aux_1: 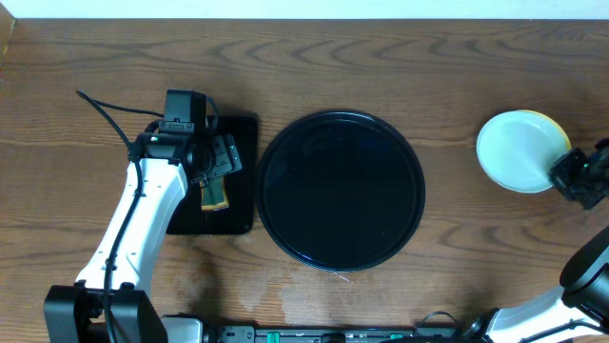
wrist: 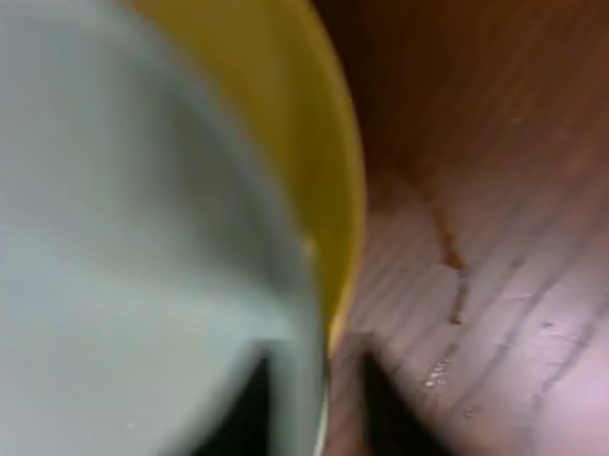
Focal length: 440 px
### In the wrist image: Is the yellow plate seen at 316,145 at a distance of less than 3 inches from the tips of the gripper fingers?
yes

